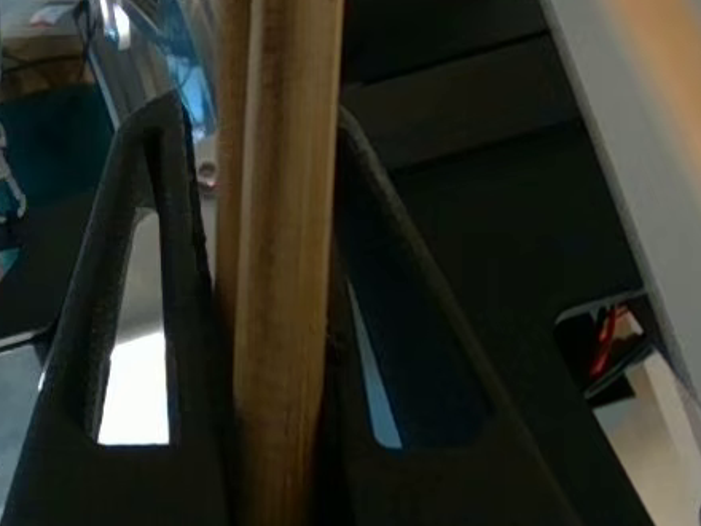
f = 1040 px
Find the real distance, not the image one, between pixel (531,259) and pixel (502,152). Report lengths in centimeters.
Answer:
3.5
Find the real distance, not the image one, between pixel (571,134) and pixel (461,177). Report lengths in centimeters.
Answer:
3.9
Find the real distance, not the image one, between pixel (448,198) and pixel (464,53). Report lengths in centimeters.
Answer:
5.7
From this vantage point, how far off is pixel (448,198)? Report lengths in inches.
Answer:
12.4
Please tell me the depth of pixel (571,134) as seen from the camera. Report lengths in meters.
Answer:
0.334
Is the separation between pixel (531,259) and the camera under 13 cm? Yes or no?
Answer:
No
